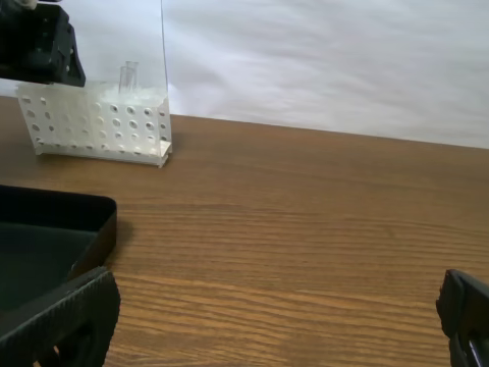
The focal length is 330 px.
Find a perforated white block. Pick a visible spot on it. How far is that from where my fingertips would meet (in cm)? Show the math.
Where the fingertips would meet: at (278, 289), depth: about 9.9 cm
Perforated white block: at (90, 122), depth: about 44.7 cm
Ahead = object depth - fingertip depth = 44.7 - 9.9 = 34.8 cm
Right of the fingertips: about -25.2 cm
Down from the fingertips: about -11.6 cm
Straight-line distance = sqrt(ahead^2 + right^2 + down^2) = sqrt(34.8^2 + (-25.2)^2 + (-11.6)^2) = 44.5 cm
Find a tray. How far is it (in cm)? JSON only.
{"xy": [36, 234], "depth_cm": 33.6}
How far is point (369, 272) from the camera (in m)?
0.35
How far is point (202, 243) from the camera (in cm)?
35.7
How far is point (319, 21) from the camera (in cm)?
53.9
